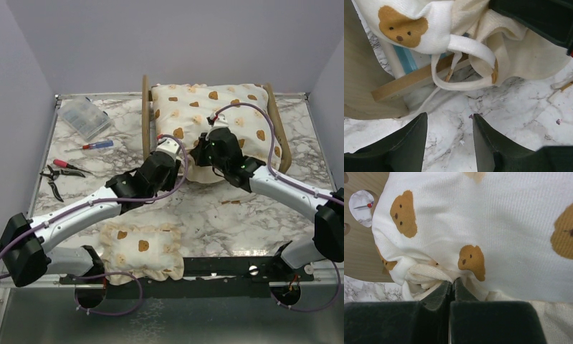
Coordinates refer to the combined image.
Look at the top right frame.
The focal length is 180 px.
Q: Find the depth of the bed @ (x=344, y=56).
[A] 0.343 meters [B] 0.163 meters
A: B
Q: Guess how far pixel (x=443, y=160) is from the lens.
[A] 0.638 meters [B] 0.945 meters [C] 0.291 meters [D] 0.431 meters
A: C
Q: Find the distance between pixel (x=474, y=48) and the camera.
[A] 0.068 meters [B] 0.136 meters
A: B
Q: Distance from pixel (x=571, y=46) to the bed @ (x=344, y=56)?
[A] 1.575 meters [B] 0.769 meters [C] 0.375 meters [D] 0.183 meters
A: D
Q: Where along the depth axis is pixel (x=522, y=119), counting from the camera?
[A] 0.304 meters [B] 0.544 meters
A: A
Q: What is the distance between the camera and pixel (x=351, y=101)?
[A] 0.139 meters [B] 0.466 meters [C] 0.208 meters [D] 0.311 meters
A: A
